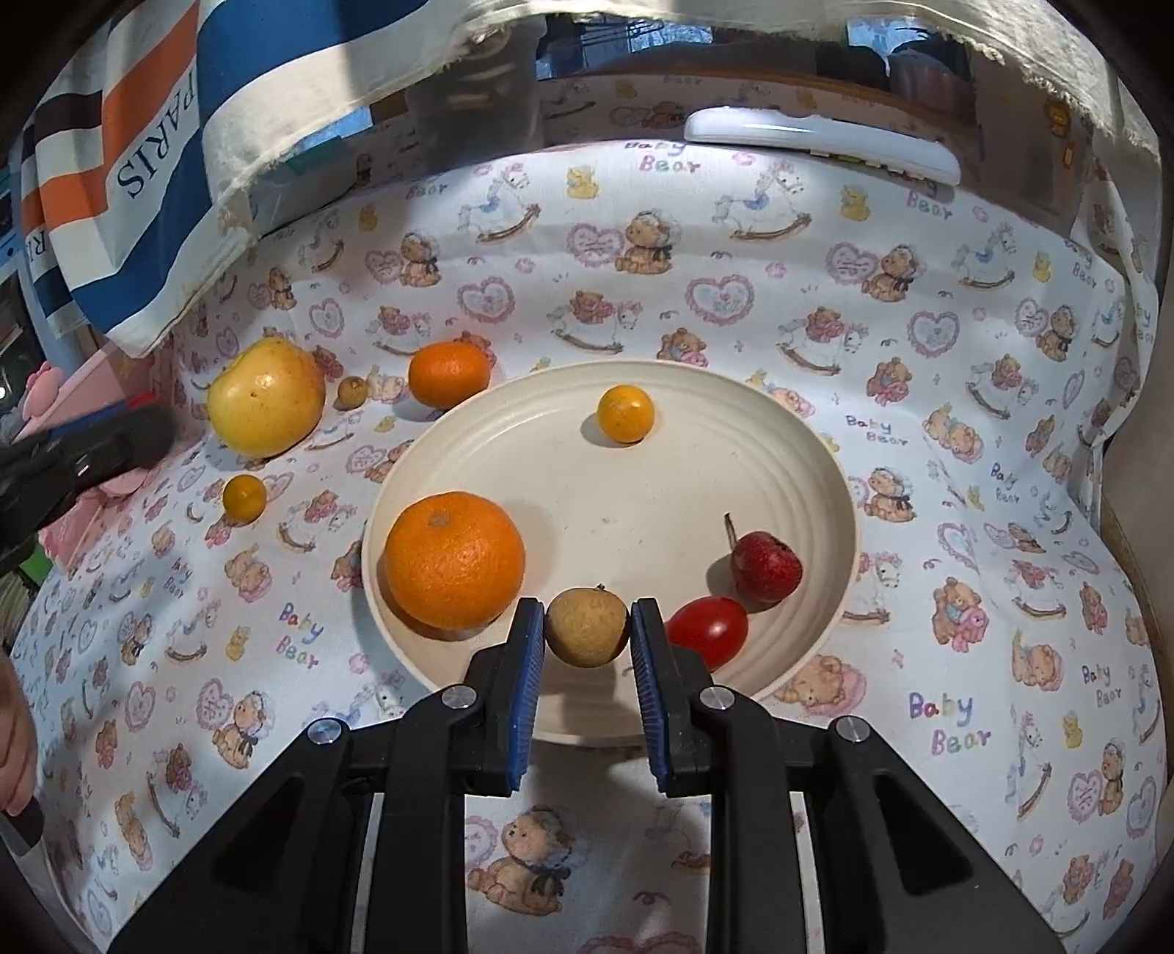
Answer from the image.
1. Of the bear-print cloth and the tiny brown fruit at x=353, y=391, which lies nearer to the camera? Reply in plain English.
Looks like the bear-print cloth.
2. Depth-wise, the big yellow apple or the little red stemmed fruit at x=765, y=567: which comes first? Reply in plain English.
The little red stemmed fruit is nearer the lens.
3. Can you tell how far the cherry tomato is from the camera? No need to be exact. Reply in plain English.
Maybe 5 in.
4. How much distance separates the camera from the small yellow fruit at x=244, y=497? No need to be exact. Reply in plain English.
About 8 in.
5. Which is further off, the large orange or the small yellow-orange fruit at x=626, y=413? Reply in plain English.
I'd go with the small yellow-orange fruit.
